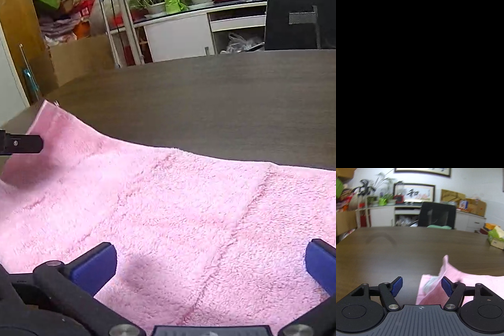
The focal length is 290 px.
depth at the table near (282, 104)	320 millimeters
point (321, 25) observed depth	900 millimeters
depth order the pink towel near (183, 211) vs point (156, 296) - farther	the pink towel near (183, 211)
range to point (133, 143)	333 millimeters
